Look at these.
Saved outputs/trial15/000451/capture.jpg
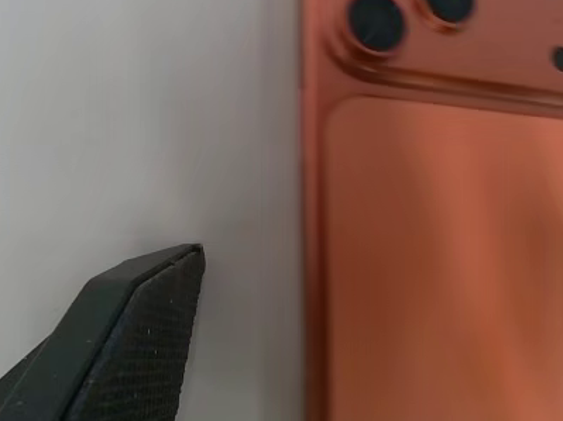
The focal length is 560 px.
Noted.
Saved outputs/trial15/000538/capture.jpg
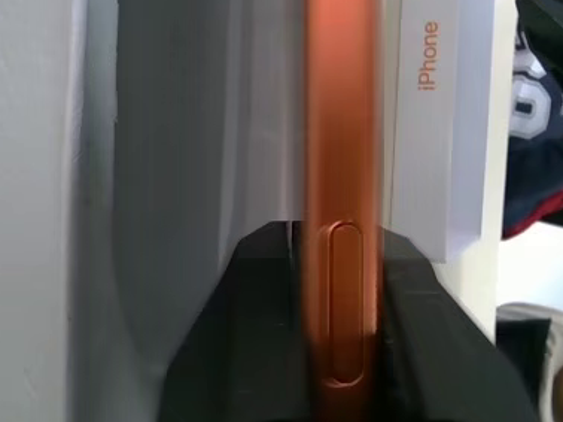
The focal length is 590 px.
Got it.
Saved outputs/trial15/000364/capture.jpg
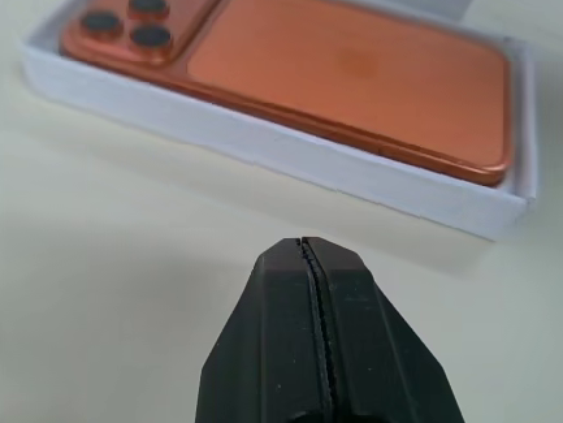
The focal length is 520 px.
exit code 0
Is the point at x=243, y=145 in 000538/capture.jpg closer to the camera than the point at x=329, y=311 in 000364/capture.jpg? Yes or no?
no
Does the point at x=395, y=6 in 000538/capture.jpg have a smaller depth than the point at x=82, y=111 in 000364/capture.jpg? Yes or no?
no
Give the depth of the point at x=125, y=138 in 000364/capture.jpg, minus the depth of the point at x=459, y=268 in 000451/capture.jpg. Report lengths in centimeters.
7.9 centimetres
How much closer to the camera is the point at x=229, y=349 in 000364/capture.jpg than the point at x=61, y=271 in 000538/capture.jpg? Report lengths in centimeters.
2.1 centimetres
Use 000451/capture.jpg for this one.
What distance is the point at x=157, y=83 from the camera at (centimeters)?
~10.7 centimetres
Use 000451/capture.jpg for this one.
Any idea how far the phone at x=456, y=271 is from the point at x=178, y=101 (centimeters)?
~6.1 centimetres
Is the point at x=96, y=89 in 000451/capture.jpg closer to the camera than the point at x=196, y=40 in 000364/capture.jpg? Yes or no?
yes
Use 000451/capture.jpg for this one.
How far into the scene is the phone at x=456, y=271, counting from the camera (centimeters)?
~10.2 centimetres
